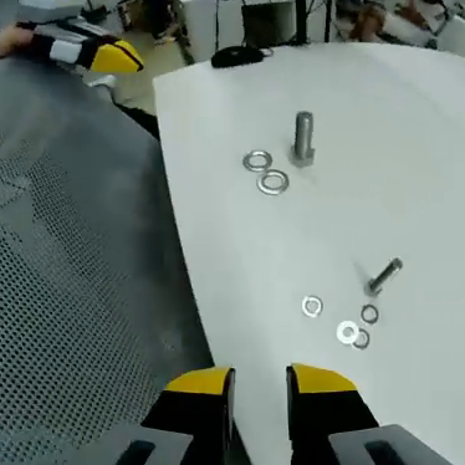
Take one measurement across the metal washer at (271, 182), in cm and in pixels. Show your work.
Actual size ~ 3.6 cm
Endpoints: (257, 182), (289, 182)
Apparent size = 289 - 257 = 32 px
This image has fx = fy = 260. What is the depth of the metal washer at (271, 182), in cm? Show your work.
Distance = focal length * actual size / apparent size = 260 * 3.6 / 32 = 29.2 cm
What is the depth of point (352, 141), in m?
0.323
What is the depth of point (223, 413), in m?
0.072
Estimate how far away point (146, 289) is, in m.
0.249
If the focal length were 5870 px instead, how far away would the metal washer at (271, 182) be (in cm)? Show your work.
Distance = focal length * actual size / apparent size = 5870 * 3.6 / 32 = 660.4 cm
